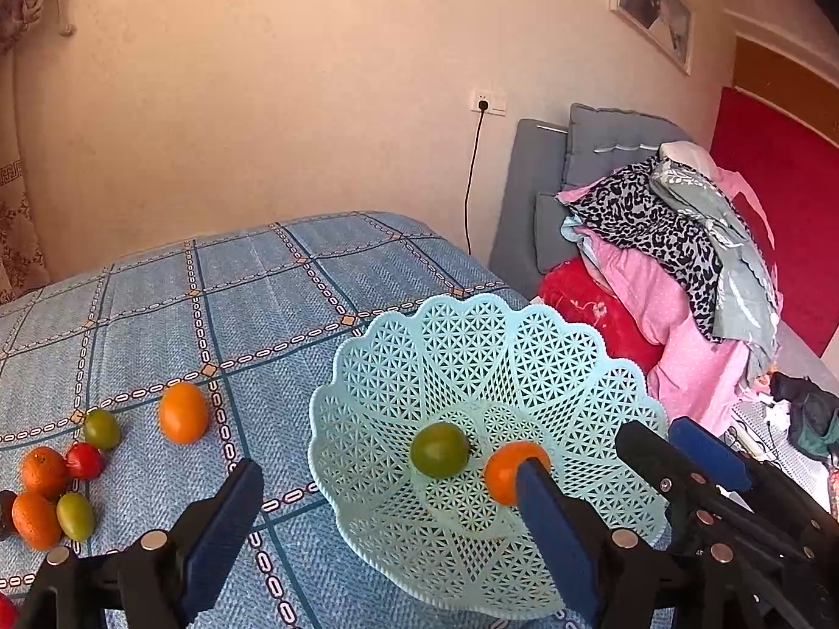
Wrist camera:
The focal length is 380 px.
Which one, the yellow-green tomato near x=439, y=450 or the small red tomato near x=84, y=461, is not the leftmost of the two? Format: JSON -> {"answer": "the yellow-green tomato"}
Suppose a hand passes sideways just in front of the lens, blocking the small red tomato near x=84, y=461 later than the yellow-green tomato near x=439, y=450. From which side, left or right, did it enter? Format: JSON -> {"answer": "right"}
